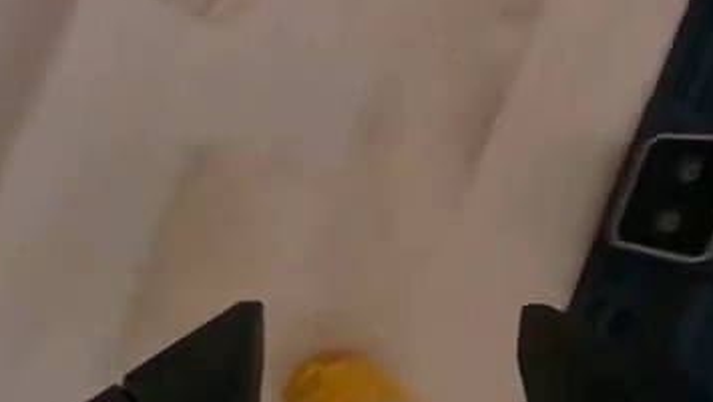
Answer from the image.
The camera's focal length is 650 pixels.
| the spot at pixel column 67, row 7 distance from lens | 19cm. |
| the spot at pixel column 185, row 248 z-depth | 20cm. |
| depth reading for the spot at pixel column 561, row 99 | 25cm. |
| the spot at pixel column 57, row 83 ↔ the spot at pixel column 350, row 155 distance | 9cm. |
